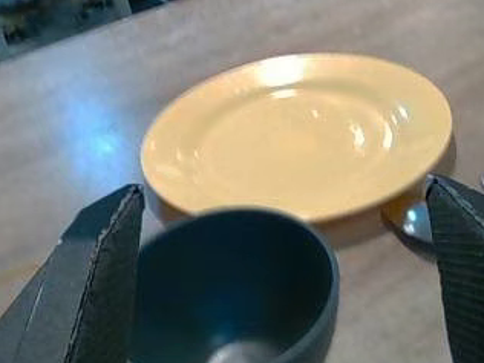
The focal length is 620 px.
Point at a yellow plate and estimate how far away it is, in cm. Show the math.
Position in the image: (316, 137)
Endpoints: (146, 137), (449, 137)
Span in pixels = 449 - 146 = 303 px
Physical span ~ 19.7 cm
Depth = focal length * physical span / span in pixels = 620 * 19.7 / 303 = 40.3 cm
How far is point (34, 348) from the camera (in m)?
0.070
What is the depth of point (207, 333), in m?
0.267
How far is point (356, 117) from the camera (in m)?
0.419
